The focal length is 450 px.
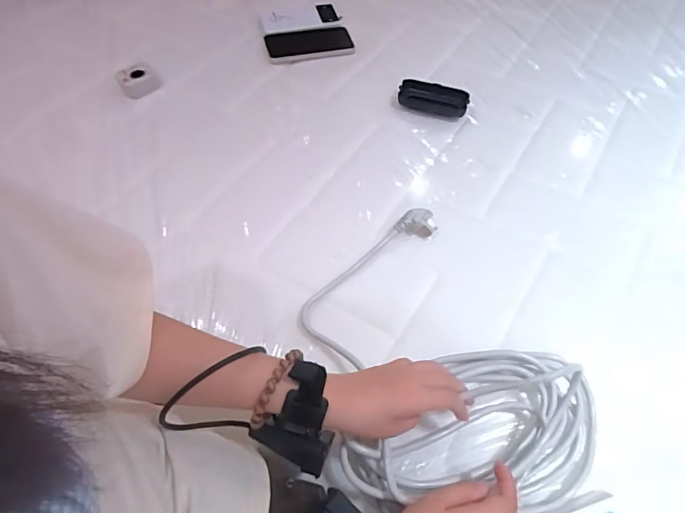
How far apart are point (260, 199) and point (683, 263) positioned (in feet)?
1.92

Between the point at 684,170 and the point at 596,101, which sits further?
the point at 596,101

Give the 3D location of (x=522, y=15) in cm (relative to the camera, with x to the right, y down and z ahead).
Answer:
(37.9, -50.5, 91.5)

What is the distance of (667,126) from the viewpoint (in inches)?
28.19

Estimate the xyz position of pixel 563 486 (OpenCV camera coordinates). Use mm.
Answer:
(221, 229, 431)

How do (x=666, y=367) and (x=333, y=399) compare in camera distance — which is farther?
(x=666, y=367)

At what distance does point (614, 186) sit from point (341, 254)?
424 millimetres

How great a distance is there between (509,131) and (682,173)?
10.85 inches

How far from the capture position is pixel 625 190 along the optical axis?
63.9cm

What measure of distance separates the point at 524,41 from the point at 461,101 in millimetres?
276

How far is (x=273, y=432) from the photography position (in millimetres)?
412

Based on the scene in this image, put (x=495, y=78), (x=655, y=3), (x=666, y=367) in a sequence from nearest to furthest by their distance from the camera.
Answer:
(x=666, y=367), (x=495, y=78), (x=655, y=3)

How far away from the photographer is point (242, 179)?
2.194 ft

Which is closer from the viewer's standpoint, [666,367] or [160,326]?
[160,326]

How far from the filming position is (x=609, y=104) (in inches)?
29.23

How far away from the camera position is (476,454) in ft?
1.48

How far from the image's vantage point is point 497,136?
69.9cm

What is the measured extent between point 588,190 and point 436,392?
17.07 inches

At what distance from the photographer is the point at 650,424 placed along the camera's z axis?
0.47m

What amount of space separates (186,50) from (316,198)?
42.7cm

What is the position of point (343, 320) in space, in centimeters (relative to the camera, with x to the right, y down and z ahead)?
(0.3, 7.6, 53.0)

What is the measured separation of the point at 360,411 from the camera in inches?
15.06

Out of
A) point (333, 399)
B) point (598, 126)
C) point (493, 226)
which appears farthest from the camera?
point (598, 126)
